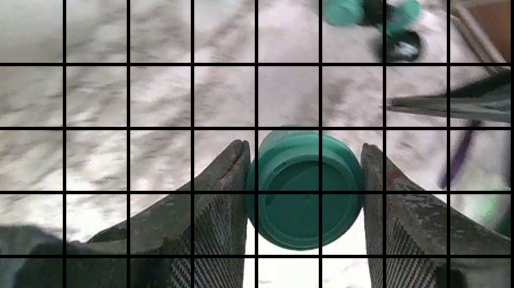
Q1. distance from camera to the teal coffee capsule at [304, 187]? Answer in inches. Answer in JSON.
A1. {"answer_in": 5.1}

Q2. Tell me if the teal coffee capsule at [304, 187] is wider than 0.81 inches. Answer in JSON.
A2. {"answer": true}

